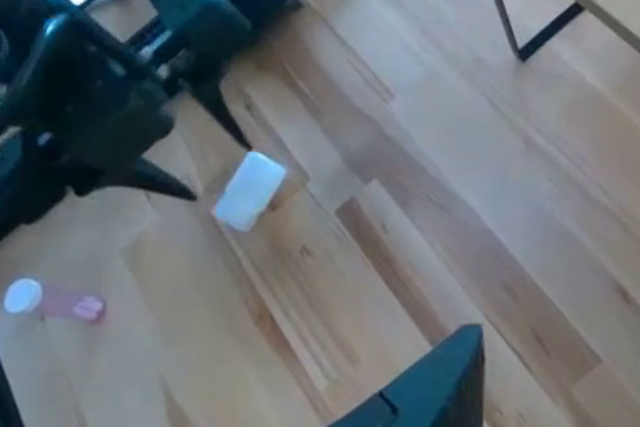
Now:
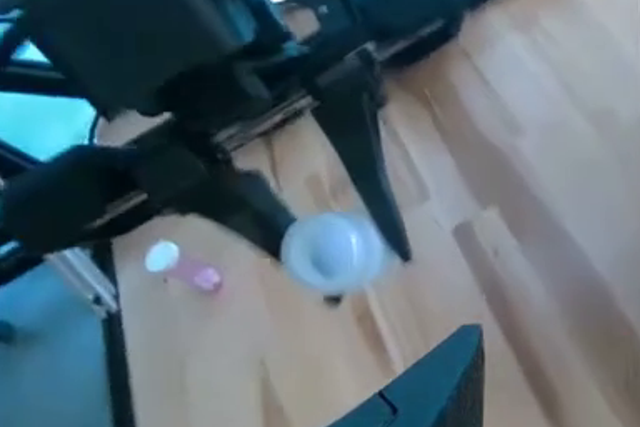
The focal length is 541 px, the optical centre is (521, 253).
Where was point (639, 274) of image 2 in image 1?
[529, 223]
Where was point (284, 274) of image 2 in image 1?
[169, 284]
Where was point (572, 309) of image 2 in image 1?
[469, 271]
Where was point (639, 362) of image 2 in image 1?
[541, 312]
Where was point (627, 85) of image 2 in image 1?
[490, 29]
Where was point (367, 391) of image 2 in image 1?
[278, 392]
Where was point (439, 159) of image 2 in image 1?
[311, 138]
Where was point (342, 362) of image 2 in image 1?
[247, 368]
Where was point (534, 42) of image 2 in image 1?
out of view
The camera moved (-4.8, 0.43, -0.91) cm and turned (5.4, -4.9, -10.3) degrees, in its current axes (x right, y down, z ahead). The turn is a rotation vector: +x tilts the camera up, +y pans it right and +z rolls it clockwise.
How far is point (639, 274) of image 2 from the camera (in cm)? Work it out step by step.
Same point in image 1: (529, 223)
Lens distortion: small
With the camera's turn undone = (529, 223) rotated by (-5.4, 4.9, 10.3) degrees = (576, 280)
Parallax in x = 576 − 639 = -63 px
Pixels from centre = 576 − 521 = 55 px
Depth = (focal length × move right − pixels from centre × move ahead) ÷ parallax = (541 × (-4.8) − 55 × (-0.91)) ÷ (-63) = (-2596.8 − (-50.05)) ÷ (-63) = -2546.75 ÷ (-63) = 40.4 cm
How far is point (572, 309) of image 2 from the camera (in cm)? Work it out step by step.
Same point in image 1: (469, 271)
Lens distortion: small
With the camera's turn undone = (469, 271) rotated by (-5.4, 4.9, 10.3) degrees = (508, 316)
Parallax in x = 508 − 572 = -64 px
Pixels from centre = 508 − 521 = -13 px
Depth = (focal length × move right − pixels from centre × move ahead) ÷ parallax = (541 × (-4.8) − (-13) × (-0.91)) ÷ (-64) = (-2596.8 − 11.83) ÷ (-64) = -2608.63 ÷ (-64) = 40.8 cm
